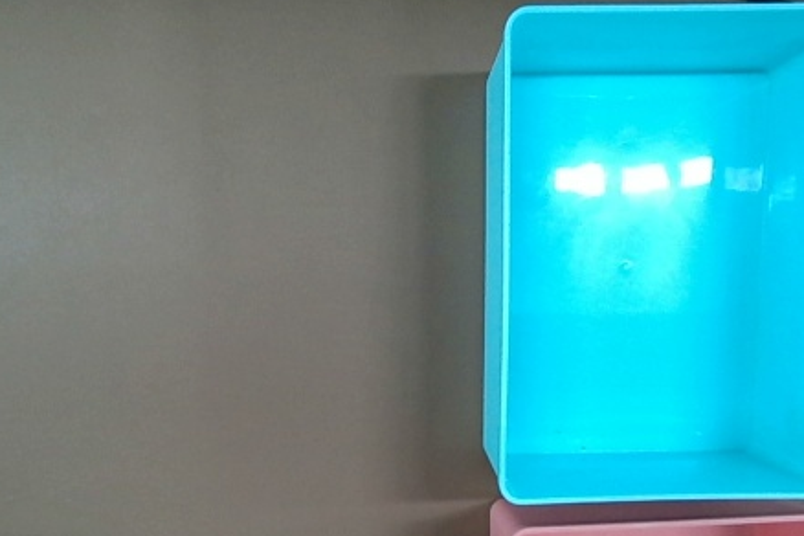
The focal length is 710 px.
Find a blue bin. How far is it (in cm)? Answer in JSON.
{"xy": [680, 151], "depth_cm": 55.1}
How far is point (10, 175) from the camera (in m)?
0.550
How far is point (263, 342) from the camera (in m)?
0.566
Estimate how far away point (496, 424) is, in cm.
49.4
